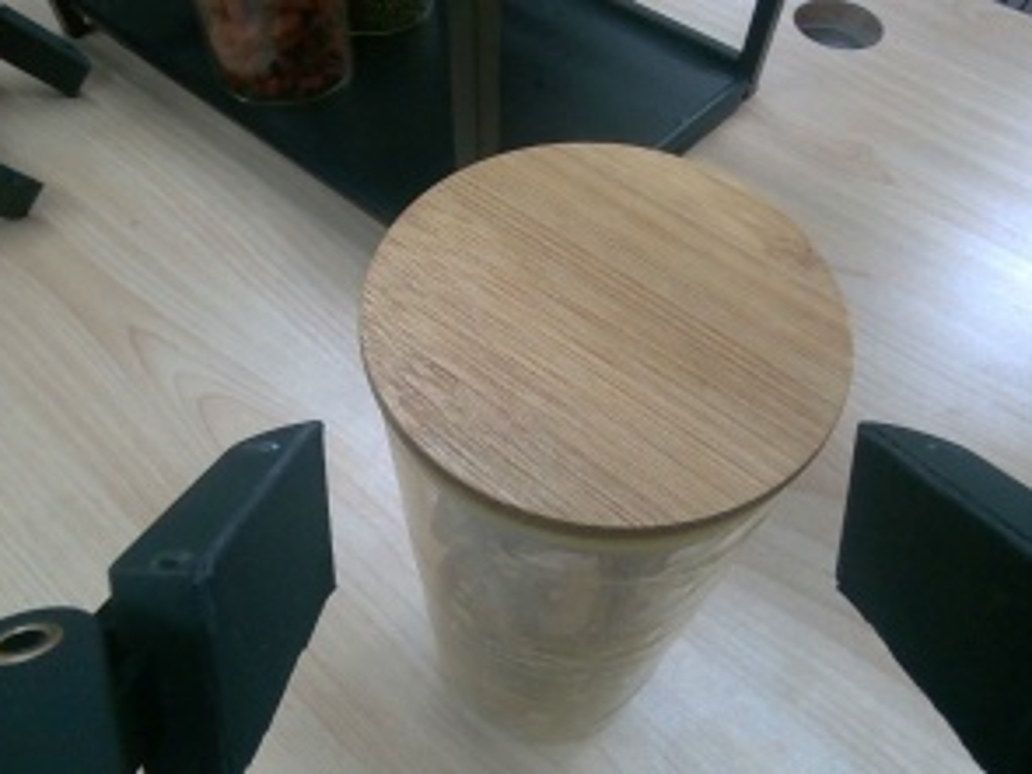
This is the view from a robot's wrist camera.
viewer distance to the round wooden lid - 10.4cm.
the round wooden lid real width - 6.6cm.
